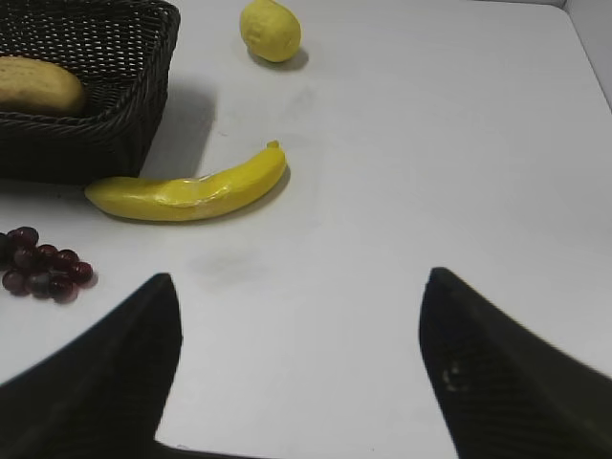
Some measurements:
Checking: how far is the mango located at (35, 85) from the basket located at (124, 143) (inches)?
4.4 in
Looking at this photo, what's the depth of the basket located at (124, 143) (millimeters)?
382 mm
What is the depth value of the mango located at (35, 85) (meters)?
0.416 m
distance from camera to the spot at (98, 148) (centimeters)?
37.3 cm
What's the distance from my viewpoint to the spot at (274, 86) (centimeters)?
52.8 cm
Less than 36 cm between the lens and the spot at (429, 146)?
no
